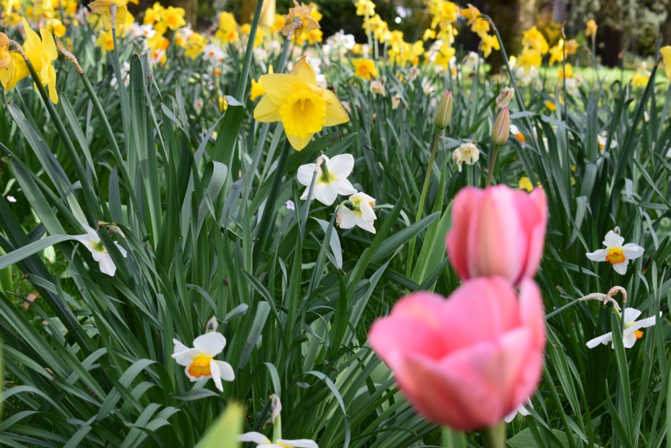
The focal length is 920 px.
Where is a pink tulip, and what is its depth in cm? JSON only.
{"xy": [465, 350], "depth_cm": 37.5}
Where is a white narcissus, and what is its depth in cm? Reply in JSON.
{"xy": [628, 330], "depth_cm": 73.9}
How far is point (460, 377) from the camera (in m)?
0.376
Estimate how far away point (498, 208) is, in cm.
40.4
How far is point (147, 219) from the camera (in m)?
0.778
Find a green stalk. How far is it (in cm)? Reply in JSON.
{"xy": [423, 199], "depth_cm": 80.1}
